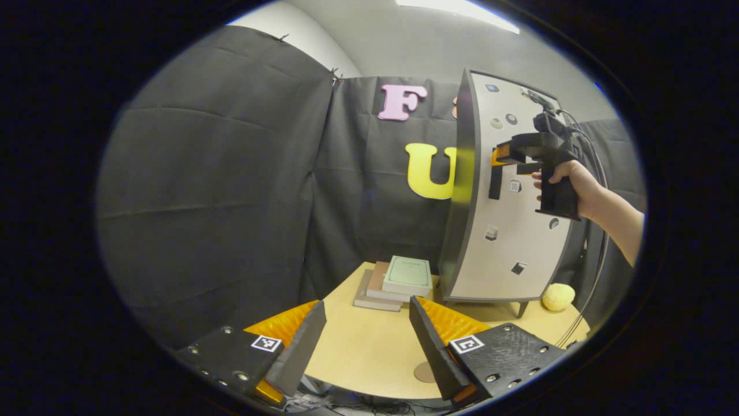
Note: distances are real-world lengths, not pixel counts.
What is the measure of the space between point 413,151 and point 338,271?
0.880 m

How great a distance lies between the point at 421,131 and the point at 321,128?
0.574 metres

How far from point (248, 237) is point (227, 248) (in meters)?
0.114

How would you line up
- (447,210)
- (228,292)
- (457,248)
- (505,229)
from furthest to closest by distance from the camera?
(447,210), (228,292), (457,248), (505,229)

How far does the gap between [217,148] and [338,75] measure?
3.440ft

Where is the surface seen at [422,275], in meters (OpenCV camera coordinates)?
(0.213, 0.286, 0.664)

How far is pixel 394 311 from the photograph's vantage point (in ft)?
1.919

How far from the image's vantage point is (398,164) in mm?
925

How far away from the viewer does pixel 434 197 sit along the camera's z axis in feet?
2.892

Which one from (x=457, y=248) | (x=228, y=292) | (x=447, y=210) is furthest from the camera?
(x=447, y=210)

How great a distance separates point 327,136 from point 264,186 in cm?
50.2

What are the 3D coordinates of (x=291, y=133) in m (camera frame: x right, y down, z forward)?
(-0.380, -0.438, 0.780)

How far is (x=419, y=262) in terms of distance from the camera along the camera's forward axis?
2.601ft

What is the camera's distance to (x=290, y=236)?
34.48 inches

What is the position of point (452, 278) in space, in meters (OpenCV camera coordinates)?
(0.248, 0.223, 0.474)

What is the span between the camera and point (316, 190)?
988 mm

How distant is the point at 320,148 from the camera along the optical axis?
0.978 m

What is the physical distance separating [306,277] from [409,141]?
3.628 ft

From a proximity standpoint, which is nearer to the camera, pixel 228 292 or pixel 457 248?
pixel 457 248

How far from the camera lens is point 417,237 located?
0.933 m

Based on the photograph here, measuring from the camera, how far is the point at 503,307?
54.8 centimetres

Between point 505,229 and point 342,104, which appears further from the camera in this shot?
point 342,104

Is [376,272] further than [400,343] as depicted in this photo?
Yes
